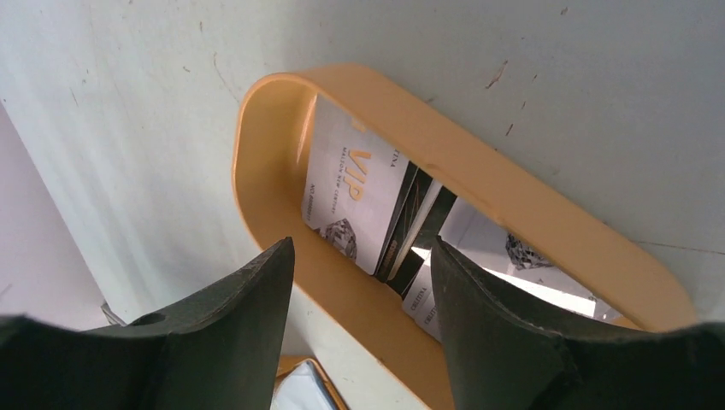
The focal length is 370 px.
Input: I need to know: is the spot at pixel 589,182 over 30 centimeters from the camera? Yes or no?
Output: No
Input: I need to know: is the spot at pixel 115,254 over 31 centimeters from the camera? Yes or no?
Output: Yes
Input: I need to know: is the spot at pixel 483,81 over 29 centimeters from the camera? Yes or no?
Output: No
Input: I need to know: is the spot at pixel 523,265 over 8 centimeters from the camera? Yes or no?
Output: Yes
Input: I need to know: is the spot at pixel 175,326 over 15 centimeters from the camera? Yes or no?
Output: No
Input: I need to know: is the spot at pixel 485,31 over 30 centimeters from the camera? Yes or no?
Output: No
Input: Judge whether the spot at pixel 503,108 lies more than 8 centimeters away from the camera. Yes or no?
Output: Yes
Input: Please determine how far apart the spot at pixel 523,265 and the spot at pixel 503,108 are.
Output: 5.8 centimeters
